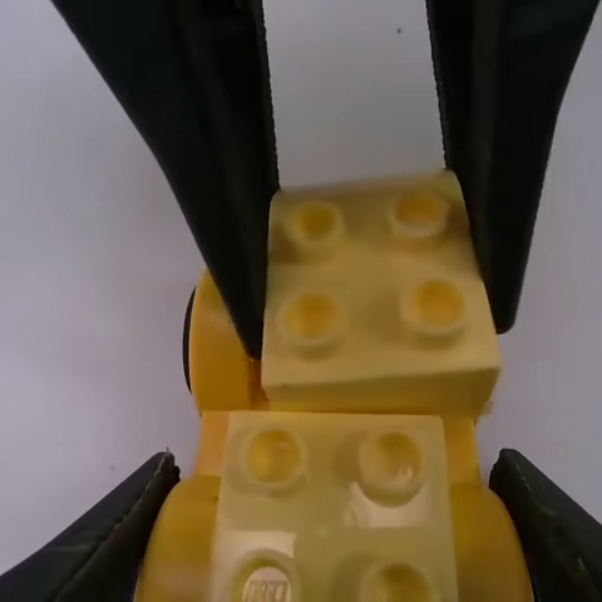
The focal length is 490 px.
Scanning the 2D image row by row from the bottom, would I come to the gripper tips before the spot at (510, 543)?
No.

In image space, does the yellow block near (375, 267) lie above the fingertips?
Yes.

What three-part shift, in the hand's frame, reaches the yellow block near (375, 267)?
0.8 cm to the right, 4.5 cm up and 0.1 cm back to get there.

